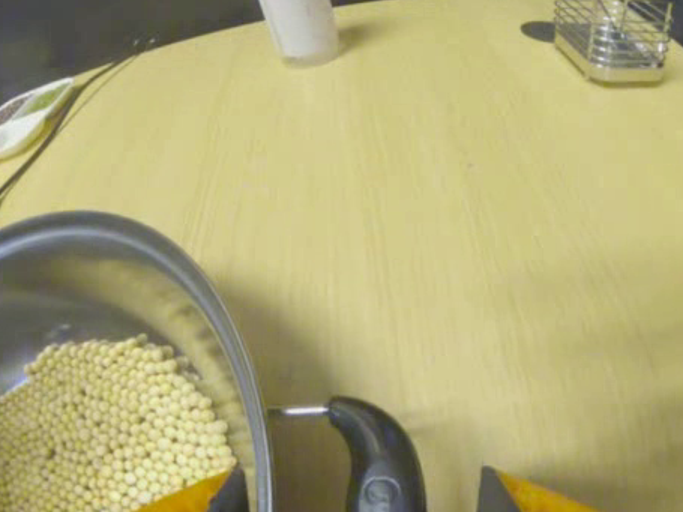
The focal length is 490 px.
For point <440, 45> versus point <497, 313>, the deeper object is point <440, 45>.
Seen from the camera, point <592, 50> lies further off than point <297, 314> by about 3 inches.
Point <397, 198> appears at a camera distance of 11 inches.
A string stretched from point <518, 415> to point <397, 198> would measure 6 inches.
